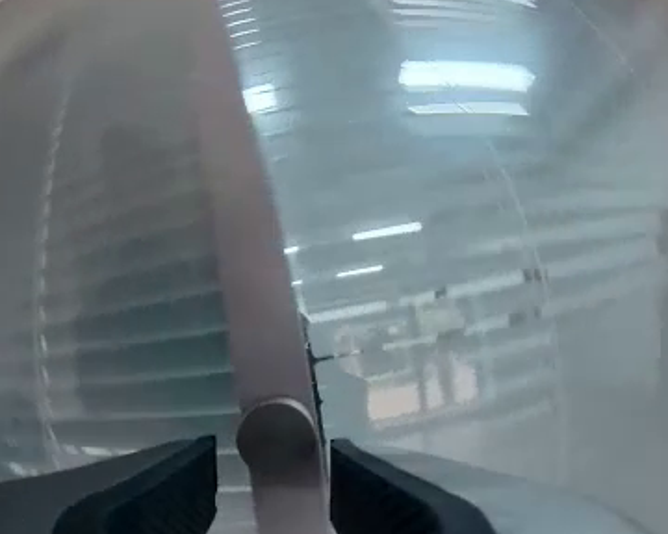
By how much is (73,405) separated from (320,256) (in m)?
0.177

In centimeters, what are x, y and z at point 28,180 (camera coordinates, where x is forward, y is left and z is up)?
(14.3, 24.3, 8.2)

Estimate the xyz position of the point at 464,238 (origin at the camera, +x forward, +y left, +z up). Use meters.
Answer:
(0.147, -0.068, 0.015)

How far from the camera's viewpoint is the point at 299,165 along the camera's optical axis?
15.0 centimetres

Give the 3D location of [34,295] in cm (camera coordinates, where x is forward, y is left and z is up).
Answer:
(12.6, 20.7, -1.5)

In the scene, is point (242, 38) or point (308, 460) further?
point (242, 38)

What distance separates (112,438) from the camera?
111 millimetres

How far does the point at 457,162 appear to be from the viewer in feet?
0.510

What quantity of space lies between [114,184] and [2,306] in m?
0.139

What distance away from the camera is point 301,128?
0.506ft

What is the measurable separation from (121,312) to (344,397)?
0.429 feet

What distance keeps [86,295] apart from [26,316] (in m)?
0.066

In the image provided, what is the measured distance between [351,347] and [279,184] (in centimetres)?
9.2

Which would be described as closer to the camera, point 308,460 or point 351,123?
point 308,460

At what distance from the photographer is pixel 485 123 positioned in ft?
0.535

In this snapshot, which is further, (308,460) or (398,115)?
(398,115)

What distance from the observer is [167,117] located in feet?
0.515

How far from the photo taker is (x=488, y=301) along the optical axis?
0.140 meters

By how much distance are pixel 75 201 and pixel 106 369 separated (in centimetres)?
12.1

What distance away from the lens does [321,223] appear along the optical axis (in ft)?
0.470

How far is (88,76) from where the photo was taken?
171mm
